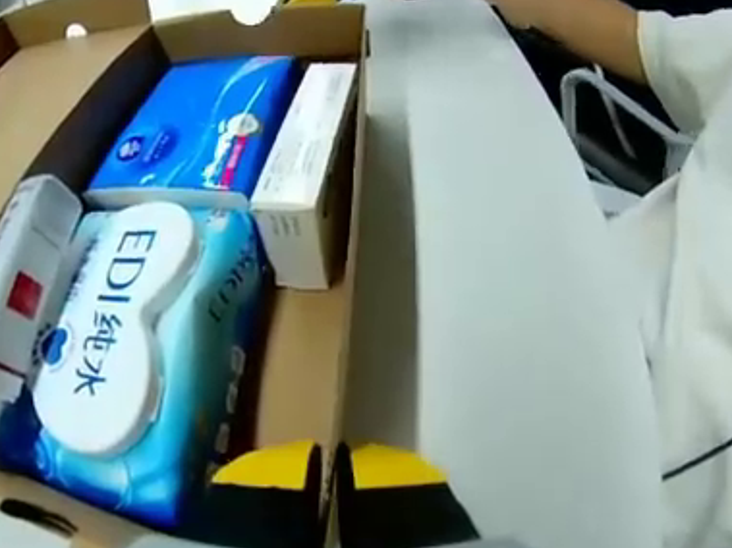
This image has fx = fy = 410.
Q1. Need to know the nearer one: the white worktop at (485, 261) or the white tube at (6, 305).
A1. It looks like the white tube is nearer.

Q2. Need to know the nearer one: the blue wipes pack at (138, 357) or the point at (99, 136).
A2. It looks like the blue wipes pack at (138, 357) is nearer.

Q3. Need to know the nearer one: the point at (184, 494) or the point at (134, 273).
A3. It looks like the point at (184, 494) is nearer.

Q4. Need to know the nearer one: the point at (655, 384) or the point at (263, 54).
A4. It looks like the point at (655, 384) is nearer.

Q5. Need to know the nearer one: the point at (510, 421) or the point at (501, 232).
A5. It looks like the point at (510, 421) is nearer.

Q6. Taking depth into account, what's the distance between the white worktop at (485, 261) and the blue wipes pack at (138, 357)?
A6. That's roughly 18.8cm.

